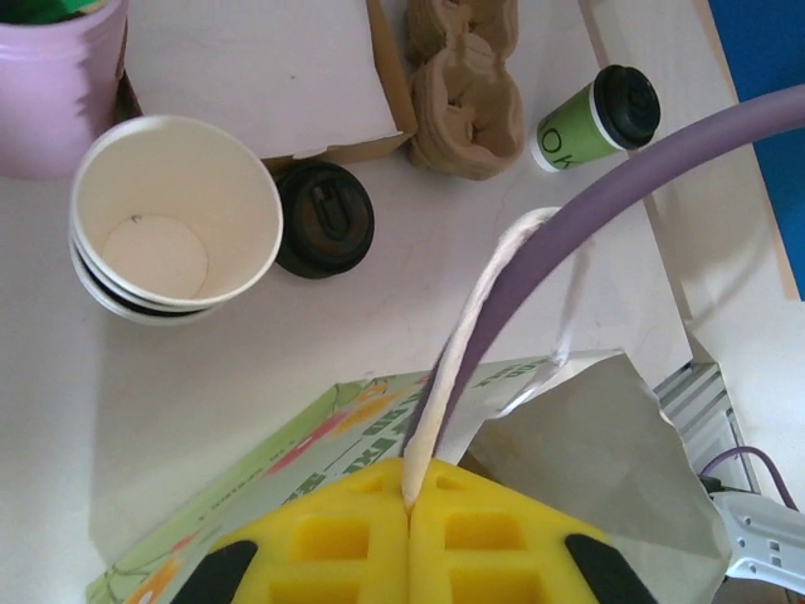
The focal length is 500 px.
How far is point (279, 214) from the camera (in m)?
0.243
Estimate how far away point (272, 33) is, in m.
0.392
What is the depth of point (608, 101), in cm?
48.5
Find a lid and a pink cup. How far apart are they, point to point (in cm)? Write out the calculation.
Lid: pixel (328, 213), depth ≈ 37.8 cm
Pink cup: pixel (59, 68), depth ≈ 22.4 cm
Difference in the image plane ≈ 10.8 cm
Depth difference = 37.8 - 22.4 = 15.4 cm
Distance = √(difference in the image plane² + depth difference²) = √(10.8² + 15.4²) = 18.8 cm
